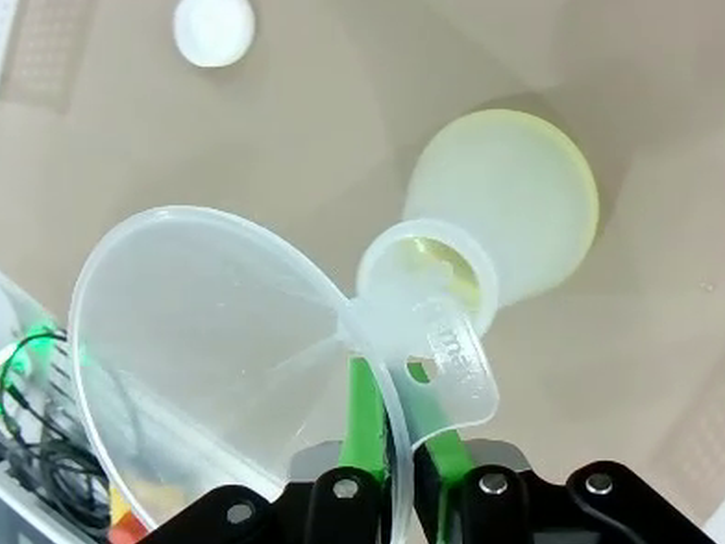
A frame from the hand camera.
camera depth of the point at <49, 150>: 484 millimeters
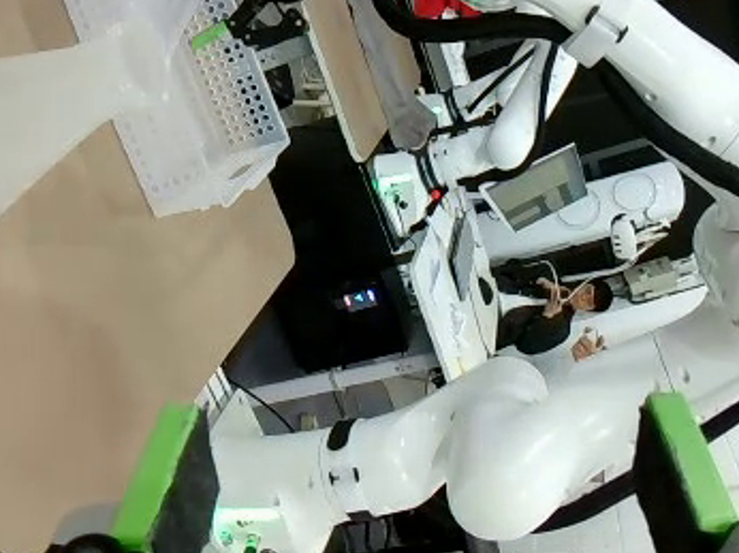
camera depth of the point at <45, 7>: 580 millimeters
